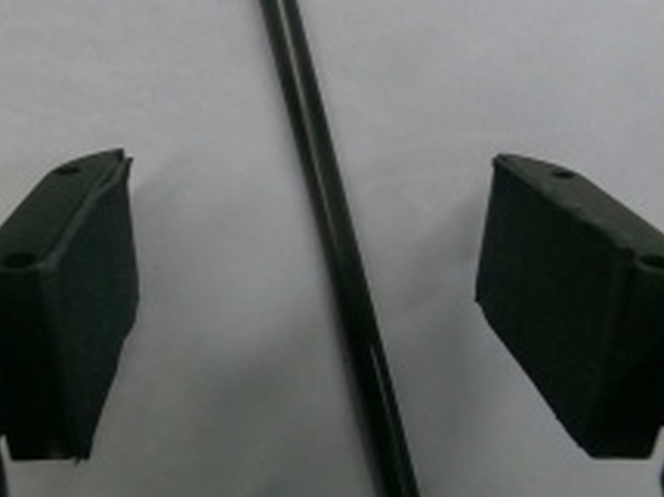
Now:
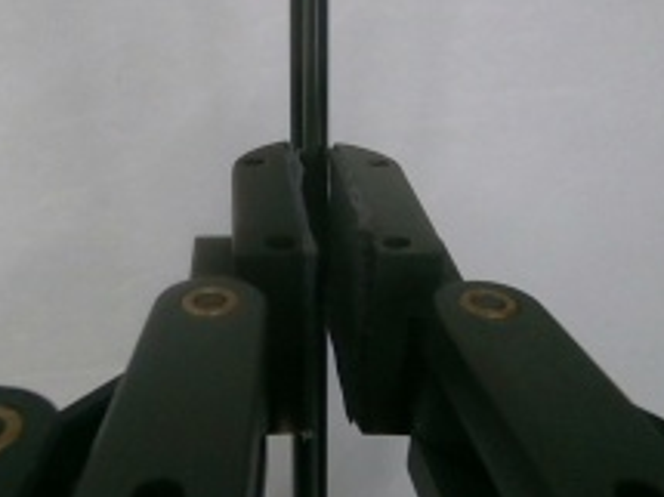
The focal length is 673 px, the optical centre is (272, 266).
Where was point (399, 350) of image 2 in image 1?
on the gripper
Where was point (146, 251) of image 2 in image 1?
[391, 145]
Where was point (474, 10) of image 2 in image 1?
out of view
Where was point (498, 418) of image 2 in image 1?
on the gripper
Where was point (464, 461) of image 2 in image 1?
on the gripper
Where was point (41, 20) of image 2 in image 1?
out of view
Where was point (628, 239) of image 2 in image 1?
out of view
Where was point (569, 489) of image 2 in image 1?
on the gripper
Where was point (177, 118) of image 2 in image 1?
out of view
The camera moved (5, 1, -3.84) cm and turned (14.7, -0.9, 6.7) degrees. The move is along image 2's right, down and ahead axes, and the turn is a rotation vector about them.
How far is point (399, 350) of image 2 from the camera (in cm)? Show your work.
In image 1: it moves with the camera, so can't triangulate
Depth ≈ 8.8 cm
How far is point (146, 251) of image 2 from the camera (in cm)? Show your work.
In image 1: (391, 145)
Lens distortion: small
Without the rotation = (391, 145) rotated by (-14.7, 0.9, -6.7) degrees = (395, 305)
Disparity in x = 395 - 146 = 249 px
Pixels from centre = 395 - 272 = 123 px
Depth = (focal length * move right - pixels from centre * move ahead) / disparity = (673 * 5 - 123 * (-3.84)) / 249 = (3365 - (-472.32)) / 249 = 3837.32 / 249 = 15.4 cm
